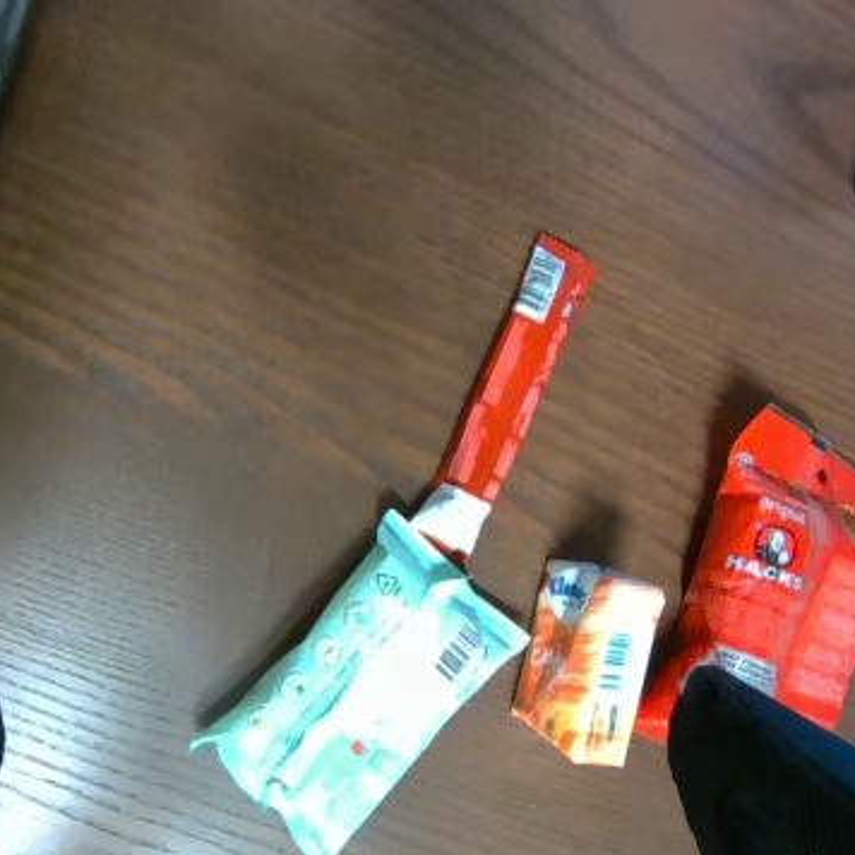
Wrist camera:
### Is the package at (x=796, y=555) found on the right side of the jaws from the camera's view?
yes

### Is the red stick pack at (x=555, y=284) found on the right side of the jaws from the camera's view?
yes

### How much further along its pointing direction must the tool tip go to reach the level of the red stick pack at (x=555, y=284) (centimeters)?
27.6

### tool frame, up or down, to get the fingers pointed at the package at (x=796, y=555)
down

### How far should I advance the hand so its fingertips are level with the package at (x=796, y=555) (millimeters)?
205

